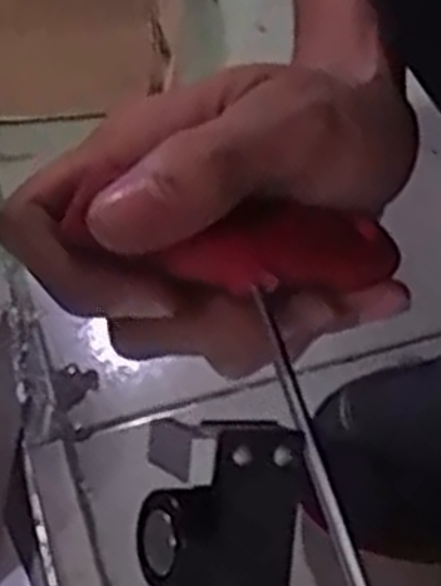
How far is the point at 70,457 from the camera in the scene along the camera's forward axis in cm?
58.2

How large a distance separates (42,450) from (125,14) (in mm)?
322

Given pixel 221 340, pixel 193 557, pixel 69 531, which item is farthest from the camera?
pixel 69 531

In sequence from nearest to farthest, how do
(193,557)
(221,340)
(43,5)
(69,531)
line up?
(193,557) < (221,340) < (69,531) < (43,5)

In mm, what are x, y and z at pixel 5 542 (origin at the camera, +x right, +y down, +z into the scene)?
(-110, 127, 537)

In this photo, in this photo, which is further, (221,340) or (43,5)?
(43,5)

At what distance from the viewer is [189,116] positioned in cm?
27.2

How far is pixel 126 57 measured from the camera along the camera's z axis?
750mm

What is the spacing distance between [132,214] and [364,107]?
7.8 cm

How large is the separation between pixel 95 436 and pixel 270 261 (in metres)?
0.345

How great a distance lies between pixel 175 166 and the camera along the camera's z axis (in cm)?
24.5

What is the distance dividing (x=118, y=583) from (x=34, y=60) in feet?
1.302

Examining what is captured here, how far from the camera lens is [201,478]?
0.635ft

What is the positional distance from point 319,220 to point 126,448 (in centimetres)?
33.3

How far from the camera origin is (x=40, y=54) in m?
0.753

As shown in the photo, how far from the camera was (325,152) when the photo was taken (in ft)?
0.873

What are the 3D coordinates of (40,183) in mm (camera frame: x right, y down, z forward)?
(-45, -28, 260)

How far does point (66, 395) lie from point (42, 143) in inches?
9.52

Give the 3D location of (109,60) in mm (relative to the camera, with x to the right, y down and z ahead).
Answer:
(-81, -170, 751)

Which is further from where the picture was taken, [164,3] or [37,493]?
[164,3]

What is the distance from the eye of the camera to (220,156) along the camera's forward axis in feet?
0.813

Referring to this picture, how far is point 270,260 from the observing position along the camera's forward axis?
0.883 feet
